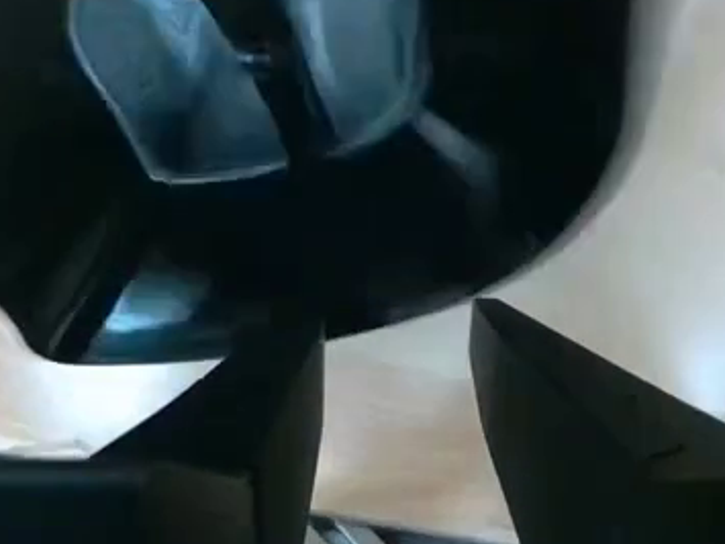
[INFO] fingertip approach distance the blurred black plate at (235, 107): 0.8 cm
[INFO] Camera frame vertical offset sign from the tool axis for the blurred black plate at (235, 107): Up
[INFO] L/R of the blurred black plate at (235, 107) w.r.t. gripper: Left
